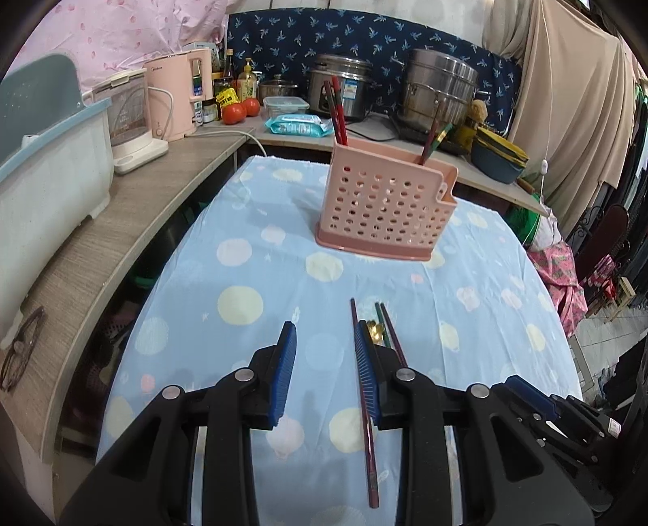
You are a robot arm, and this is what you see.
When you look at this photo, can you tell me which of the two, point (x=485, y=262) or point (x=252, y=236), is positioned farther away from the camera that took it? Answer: Point (x=485, y=262)
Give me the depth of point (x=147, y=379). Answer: 186 mm
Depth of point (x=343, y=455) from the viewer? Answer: 175 mm
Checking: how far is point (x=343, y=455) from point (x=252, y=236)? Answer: 296 mm
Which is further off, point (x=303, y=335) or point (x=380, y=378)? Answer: Point (x=303, y=335)
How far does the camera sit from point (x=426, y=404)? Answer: 61 mm
